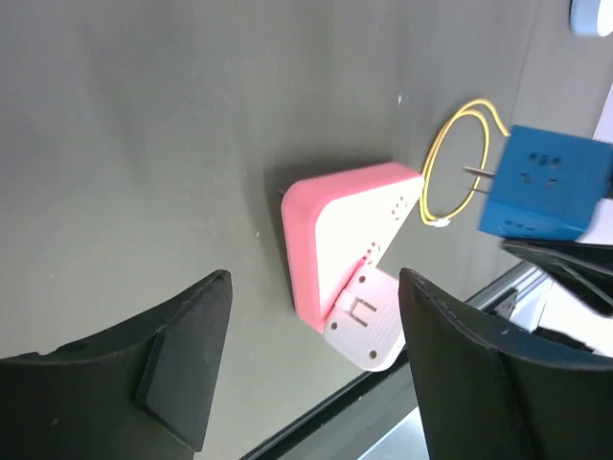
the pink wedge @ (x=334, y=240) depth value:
0.244m.
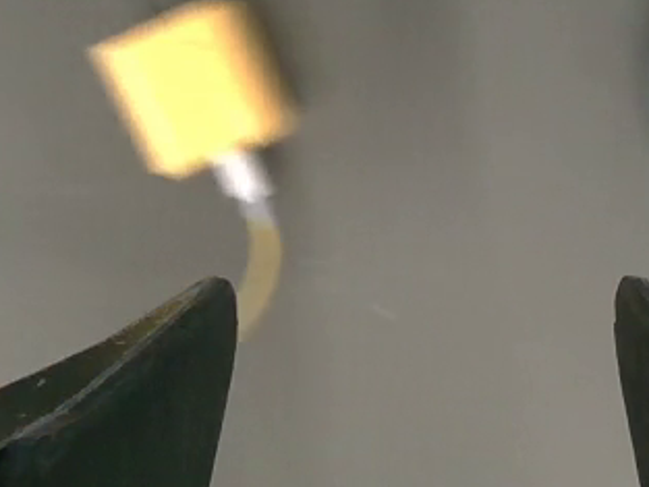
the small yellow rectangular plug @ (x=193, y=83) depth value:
0.241m.
